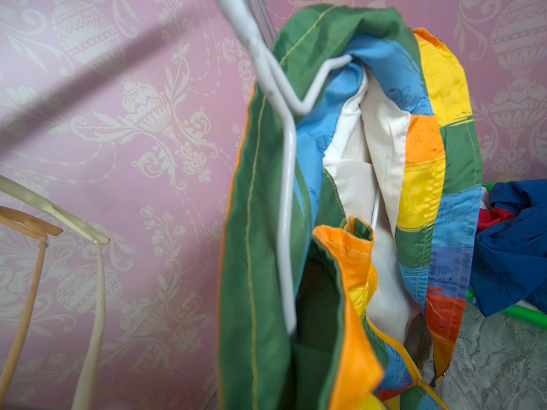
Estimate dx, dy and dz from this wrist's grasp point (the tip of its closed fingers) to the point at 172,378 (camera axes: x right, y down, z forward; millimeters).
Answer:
(-241, 330, 468)

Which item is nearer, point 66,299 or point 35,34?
point 35,34

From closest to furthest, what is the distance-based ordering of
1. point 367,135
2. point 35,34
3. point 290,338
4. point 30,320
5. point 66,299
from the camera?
point 290,338, point 367,135, point 35,34, point 30,320, point 66,299

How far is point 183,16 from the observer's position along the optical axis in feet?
1.50

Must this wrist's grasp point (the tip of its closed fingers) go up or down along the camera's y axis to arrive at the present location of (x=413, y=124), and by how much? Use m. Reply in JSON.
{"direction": "up", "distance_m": 0.104}

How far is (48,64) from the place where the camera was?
35.9 centimetres

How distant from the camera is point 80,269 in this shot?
1.391ft

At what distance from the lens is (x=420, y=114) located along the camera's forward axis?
157mm

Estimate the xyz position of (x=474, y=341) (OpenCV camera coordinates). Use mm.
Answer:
(376, 239, 405)

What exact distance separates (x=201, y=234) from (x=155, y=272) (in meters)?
0.11

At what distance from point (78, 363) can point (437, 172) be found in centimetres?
61.9

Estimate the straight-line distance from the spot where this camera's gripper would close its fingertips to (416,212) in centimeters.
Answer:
15.1

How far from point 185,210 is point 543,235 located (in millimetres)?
635

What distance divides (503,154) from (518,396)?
397mm

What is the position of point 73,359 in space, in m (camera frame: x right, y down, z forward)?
(-0.349, 0.255, 0.438)

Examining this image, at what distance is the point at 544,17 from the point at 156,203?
68.2cm

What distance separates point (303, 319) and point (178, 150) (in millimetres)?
485

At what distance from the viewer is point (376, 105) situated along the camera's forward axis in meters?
0.15

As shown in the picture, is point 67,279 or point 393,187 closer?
point 393,187

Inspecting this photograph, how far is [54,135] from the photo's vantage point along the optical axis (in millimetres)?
376

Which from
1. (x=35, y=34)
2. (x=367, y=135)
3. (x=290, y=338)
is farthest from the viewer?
(x=35, y=34)

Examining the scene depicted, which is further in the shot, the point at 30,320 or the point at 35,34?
the point at 30,320

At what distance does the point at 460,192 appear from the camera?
18.5 cm

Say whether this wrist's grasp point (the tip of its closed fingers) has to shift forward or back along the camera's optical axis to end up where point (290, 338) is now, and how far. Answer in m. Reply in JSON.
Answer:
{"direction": "back", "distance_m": 0.025}

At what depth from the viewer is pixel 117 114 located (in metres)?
0.42

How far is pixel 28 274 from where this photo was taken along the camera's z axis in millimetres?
384

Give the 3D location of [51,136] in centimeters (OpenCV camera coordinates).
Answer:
(-33.2, -9.7, 37.4)
